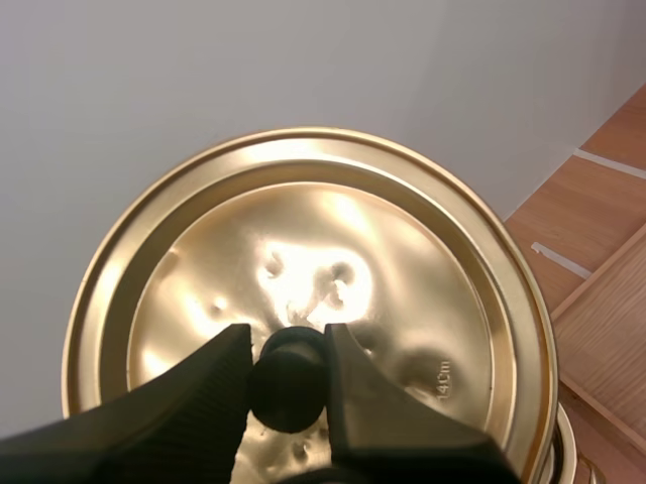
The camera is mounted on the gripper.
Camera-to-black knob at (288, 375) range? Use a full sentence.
The distance from the camera to the black knob at (288, 375) is 11 centimetres.
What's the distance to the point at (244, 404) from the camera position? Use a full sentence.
The camera depth at the point at (244, 404) is 11 centimetres.
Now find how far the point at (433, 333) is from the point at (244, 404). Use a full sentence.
The 3D distance between the point at (244, 404) and the point at (433, 333) comes to 7 centimetres.
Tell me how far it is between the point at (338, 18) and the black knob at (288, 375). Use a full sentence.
A straight line from the point at (338, 18) to the black knob at (288, 375) would be 31 centimetres long.
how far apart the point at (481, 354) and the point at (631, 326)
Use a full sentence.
distance from the point at (481, 354) to the point at (631, 326) is roughly 44 centimetres
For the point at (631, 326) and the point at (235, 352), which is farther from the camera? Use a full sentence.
Between the point at (235, 352) and the point at (631, 326), the one that lies farther from the camera is the point at (631, 326).
